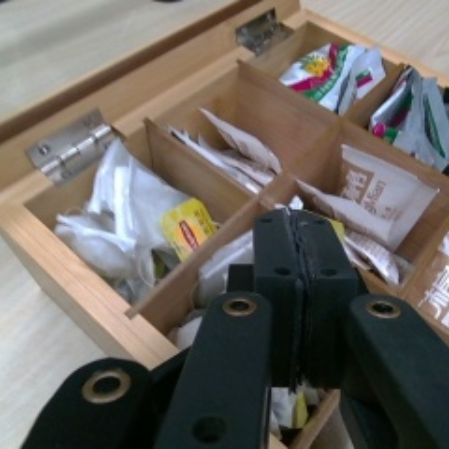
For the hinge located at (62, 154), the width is 0.019m.
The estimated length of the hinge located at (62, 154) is 0.036m.
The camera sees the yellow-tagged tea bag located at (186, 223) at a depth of 0.181m.
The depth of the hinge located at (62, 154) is 0.182m.
